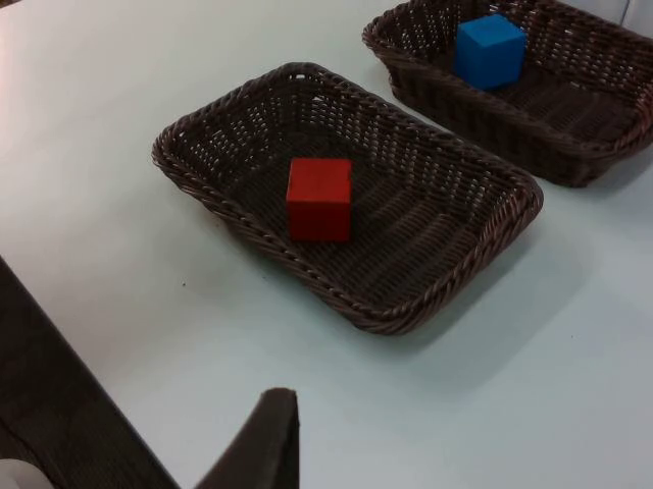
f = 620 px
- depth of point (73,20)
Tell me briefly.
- About 799 mm from the camera.
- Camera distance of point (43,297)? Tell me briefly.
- 496 mm or so.
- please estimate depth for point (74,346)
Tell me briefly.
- The depth is 463 mm.
